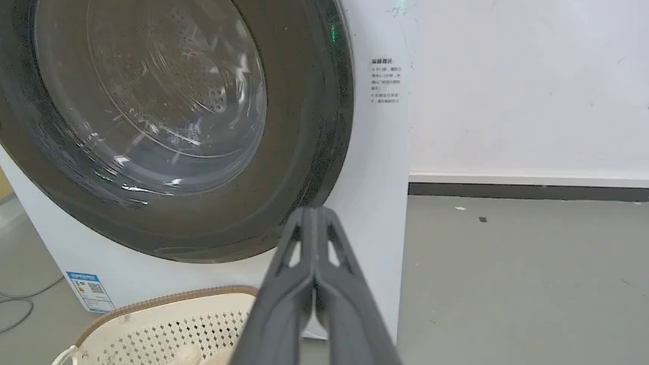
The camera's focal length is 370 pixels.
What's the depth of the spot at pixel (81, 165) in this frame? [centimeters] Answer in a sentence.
It's roughly 49.8 cm from the lens.
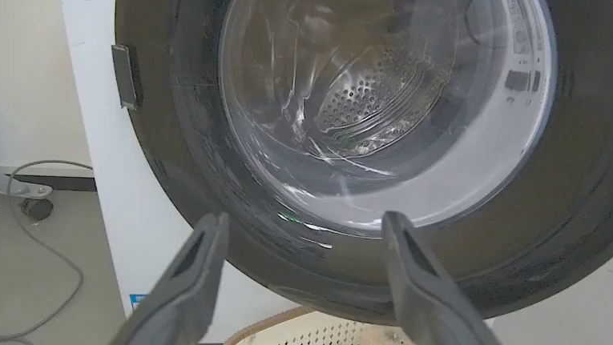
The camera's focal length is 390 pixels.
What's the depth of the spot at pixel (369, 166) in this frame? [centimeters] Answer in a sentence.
It's roughly 53.0 cm from the lens.
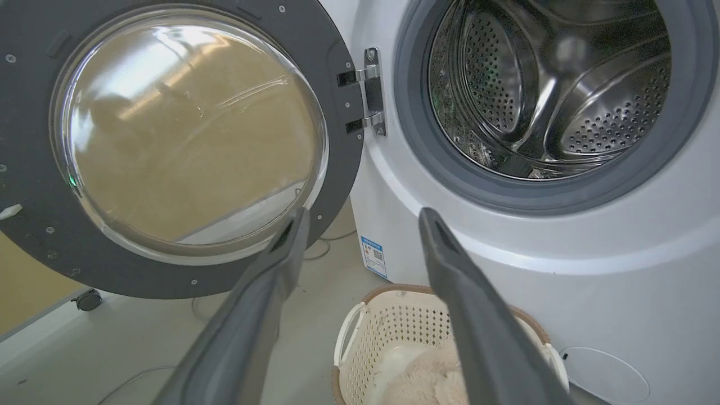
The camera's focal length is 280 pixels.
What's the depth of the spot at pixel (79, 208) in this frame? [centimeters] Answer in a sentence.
It's roughly 30.1 cm from the lens.
